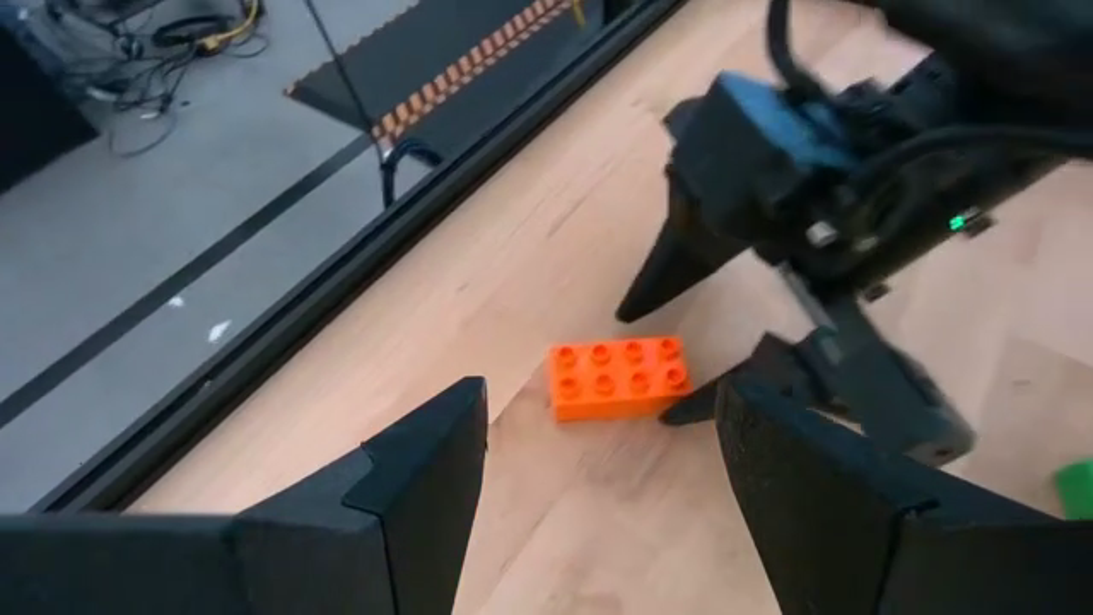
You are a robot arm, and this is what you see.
Measured side to side, is the orange block at 620,378 larger than 7 cm? Answer yes or no. -> No
How far away does the orange block at 620,378 sit from the point where this was shot? -> 25.6 cm
Could you tell me how long the orange block at 620,378 is in the real world? -> 6.3 cm
